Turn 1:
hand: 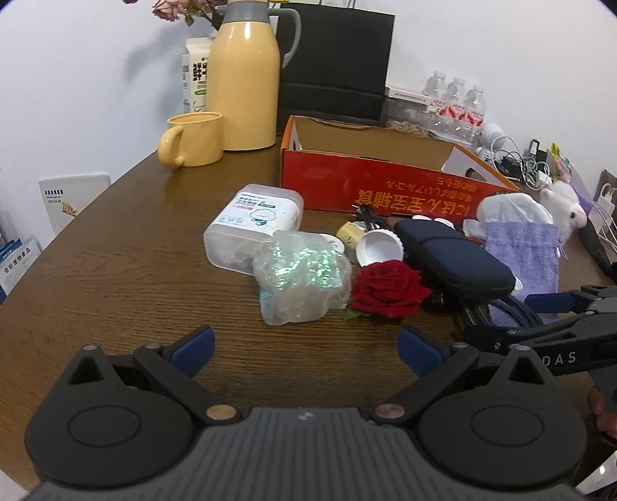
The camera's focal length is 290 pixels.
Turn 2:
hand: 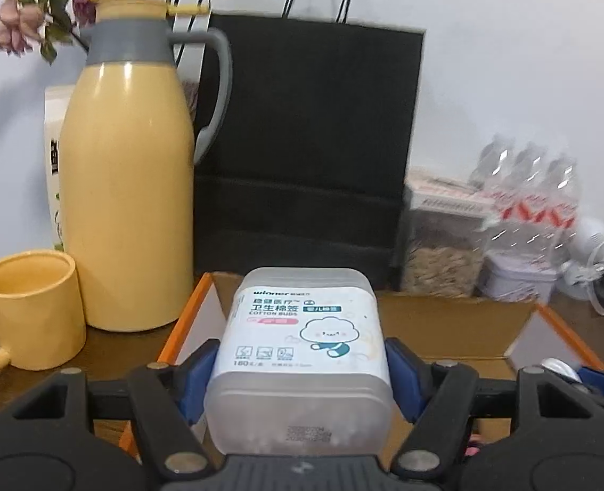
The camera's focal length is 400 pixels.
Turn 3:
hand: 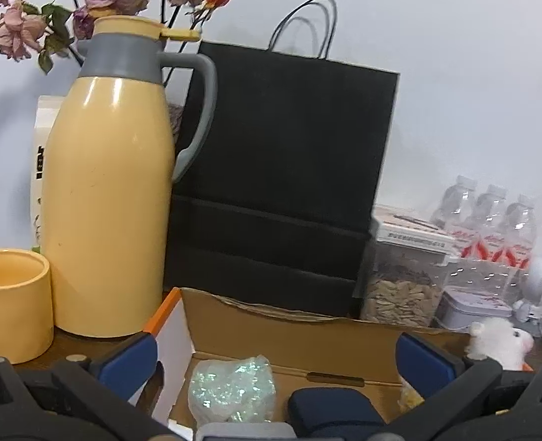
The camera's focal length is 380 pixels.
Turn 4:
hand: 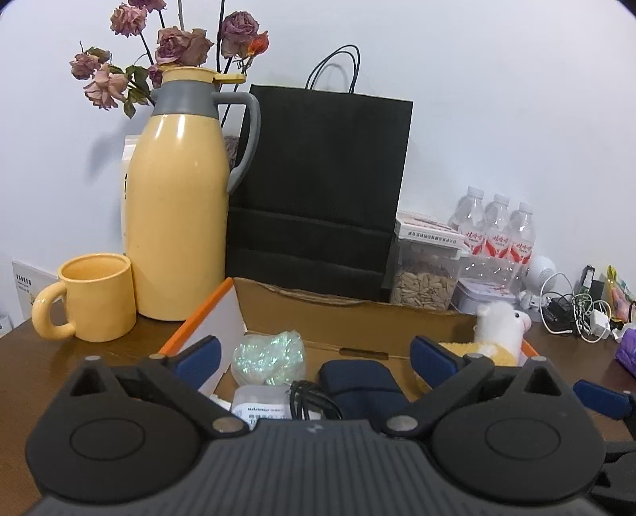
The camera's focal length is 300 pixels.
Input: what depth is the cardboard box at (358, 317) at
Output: 32.4 centimetres
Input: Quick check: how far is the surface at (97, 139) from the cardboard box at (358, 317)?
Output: 71.1 centimetres
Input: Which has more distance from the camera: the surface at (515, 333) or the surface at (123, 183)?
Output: The surface at (123, 183)
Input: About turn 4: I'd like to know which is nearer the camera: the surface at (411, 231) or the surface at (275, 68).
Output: The surface at (411, 231)
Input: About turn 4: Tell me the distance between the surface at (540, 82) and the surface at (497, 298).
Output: 49.3 centimetres
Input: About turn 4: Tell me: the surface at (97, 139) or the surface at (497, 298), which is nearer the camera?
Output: The surface at (497, 298)
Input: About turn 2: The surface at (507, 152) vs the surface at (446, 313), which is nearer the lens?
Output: The surface at (446, 313)
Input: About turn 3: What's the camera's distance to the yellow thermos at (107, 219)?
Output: 31.6 centimetres
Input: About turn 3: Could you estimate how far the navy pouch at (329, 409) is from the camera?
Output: 24.8 centimetres
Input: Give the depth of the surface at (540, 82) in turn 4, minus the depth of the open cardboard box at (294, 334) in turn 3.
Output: 7.9 centimetres
